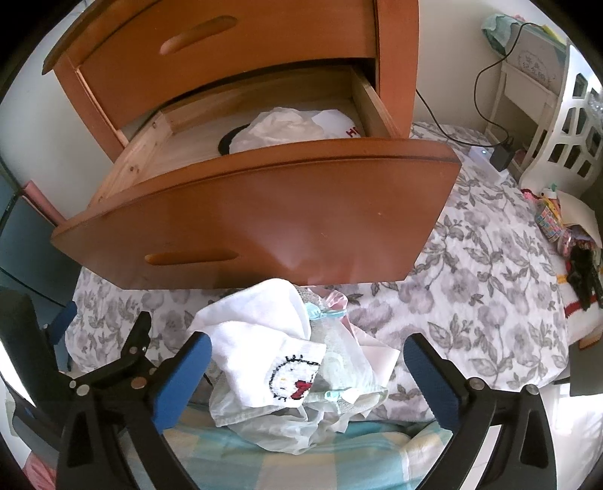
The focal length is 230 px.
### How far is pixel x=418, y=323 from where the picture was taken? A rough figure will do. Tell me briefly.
30 cm, roughly.

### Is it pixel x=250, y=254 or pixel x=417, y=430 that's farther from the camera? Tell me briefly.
Pixel x=417, y=430.

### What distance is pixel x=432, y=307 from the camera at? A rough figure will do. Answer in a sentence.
I'd estimate 31 cm.

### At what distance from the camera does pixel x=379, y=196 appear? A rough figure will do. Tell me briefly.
Somewhere near 11 cm.

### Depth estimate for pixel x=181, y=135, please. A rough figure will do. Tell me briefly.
Looks like 34 cm.

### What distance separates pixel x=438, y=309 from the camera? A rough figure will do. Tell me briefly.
31 cm.

